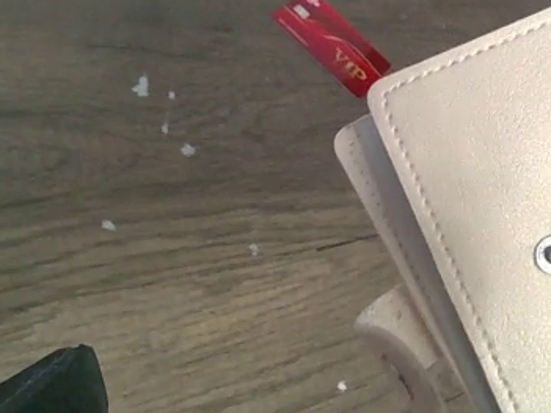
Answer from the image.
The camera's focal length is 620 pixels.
<question>Suppose a toy car drives from the card holder seen at (490,160) straight to the photo's right side. Does it have to cross the middle of the photo?</question>
<answer>no</answer>
<question>If the card holder seen at (490,160) swapped spots with whatever lies at the centre of the frame, would the centre item head right or left?</question>
<answer>right</answer>
